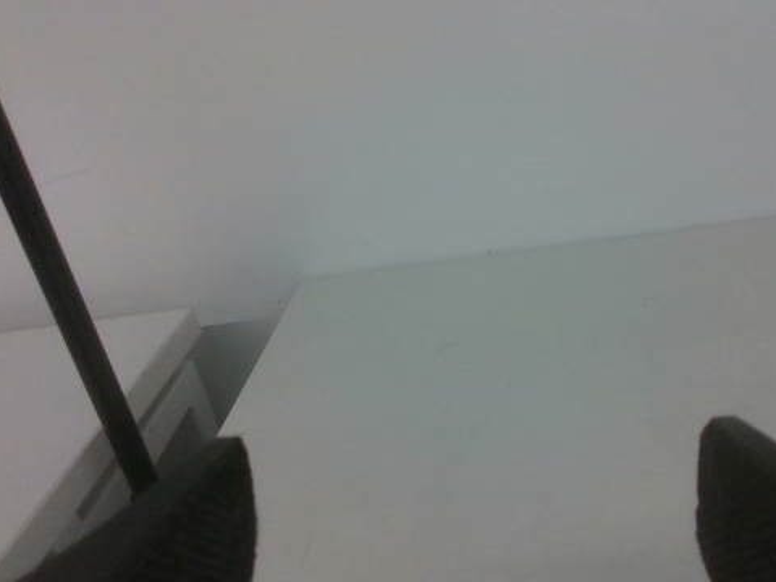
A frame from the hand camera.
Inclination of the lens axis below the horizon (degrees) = 23
